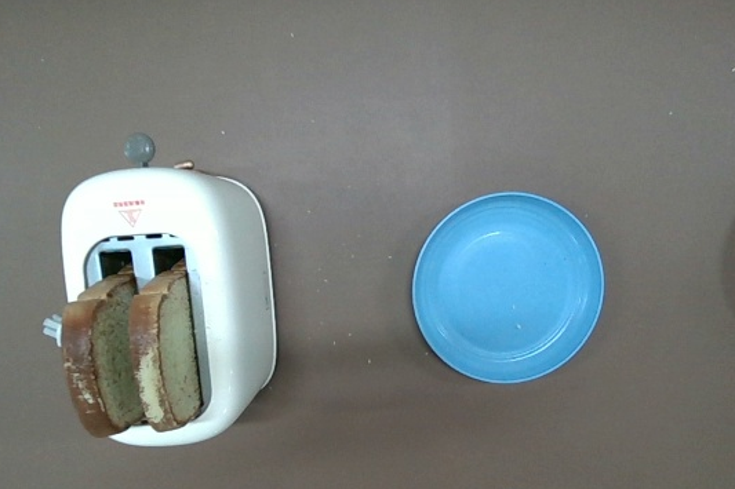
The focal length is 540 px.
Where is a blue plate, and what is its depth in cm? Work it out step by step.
Position in the image: (510, 272)
Edge pixels: (413, 287), (603, 287)
Size in the image = 603 - 413 = 190 px
True size ≈ 19.8 cm
Distance from the camera = focal length × true size / size in the image = 540 × 19.8 / 190 = 56.3 cm
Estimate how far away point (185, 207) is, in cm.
40.3
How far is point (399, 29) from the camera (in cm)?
53.6
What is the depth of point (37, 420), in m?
0.589
